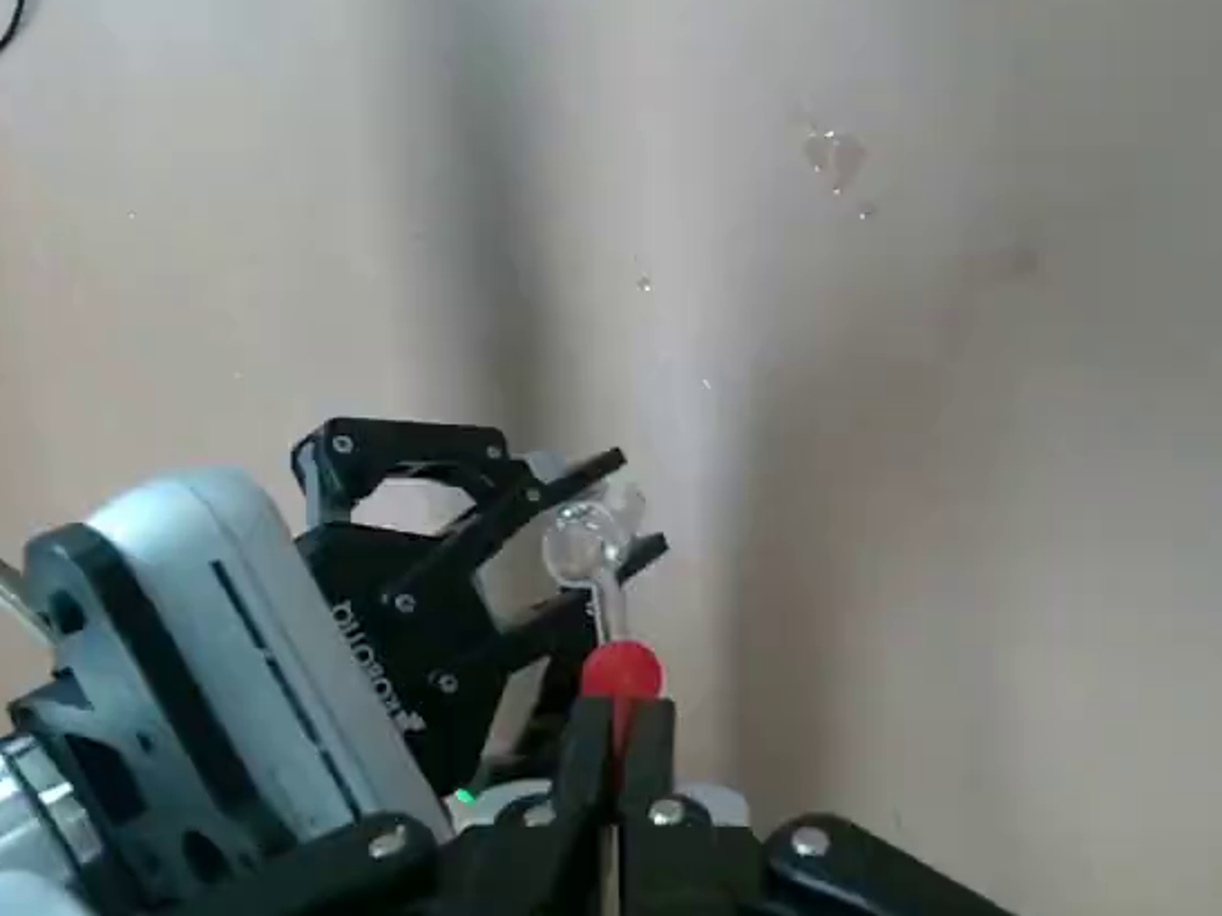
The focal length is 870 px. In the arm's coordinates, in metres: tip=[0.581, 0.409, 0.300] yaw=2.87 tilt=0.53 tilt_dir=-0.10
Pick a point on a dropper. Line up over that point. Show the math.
Dropper: pixel (622, 671)
Going straight down, the gripper lands at: (973, 442)
Gap right in the picture ~ -0.006 m
Gap up in the picture ~ 0.009 m, after correcting for the viewing angle (in raw pixels, the point is below the landing spot)
Picture right, in the arm's axes = (cos(yaw), sin(yaw)) = (cos(2.87), sin(2.87)) = (-0.963, 0.268)
Picture up, in the arm's axes = (-sin(yaw), cos(yaw)) = (-0.268, -0.963)
Move = gap right * picture right + gap up * picture up = -0.006 * (-0.963, 0.268) + 0.009 * (-0.268, -0.963) = (0.003, -0.010) m
New position = tip + move = (0.581, 0.409) + (0.003, -0.010) = (0.584, 0.399) m
Distance to move = sqrt(0.003**2 + (-0.010)**2) = 0.010 m
Lined up before the move (within 0.02 m)? 0.010 < 0.02, so yes
